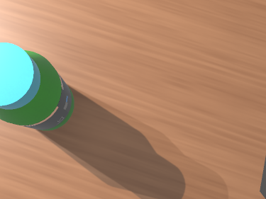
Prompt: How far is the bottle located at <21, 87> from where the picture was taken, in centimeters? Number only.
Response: 13.3

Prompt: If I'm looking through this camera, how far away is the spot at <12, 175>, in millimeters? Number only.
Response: 216

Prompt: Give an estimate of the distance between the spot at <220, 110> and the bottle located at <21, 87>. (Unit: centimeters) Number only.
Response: 15.7

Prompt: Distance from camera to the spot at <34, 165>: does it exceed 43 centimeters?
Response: No.

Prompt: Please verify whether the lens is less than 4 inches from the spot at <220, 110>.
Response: No.

